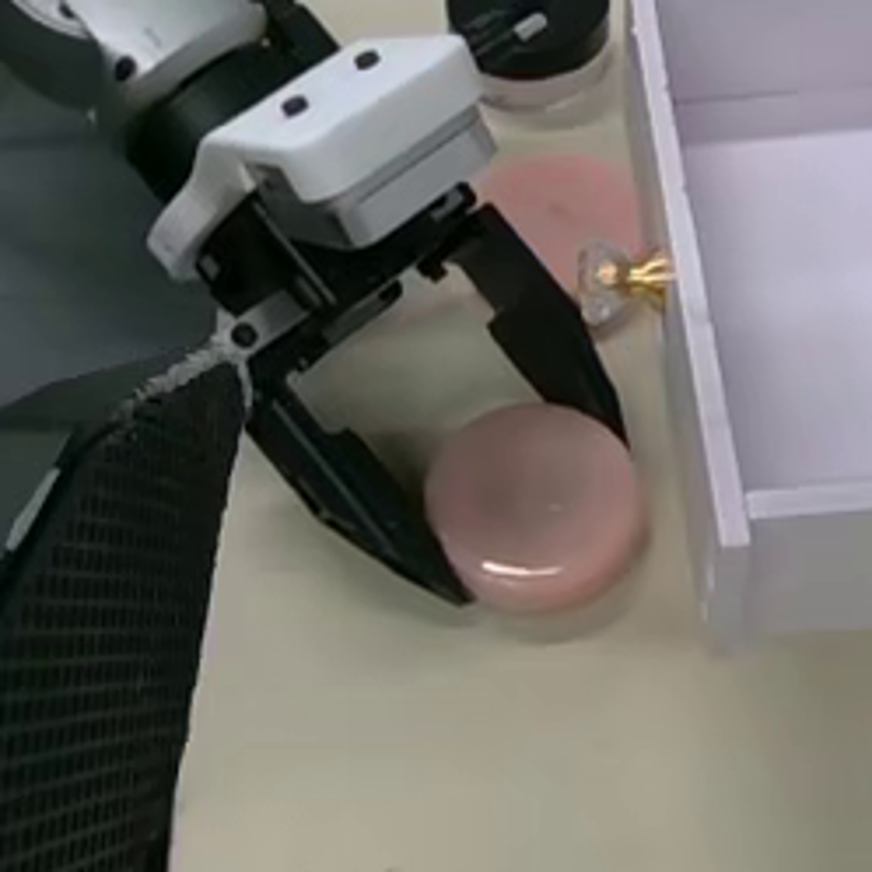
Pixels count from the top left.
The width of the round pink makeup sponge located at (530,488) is 5.1 cm.
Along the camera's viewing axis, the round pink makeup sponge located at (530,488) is 34.2 cm out.
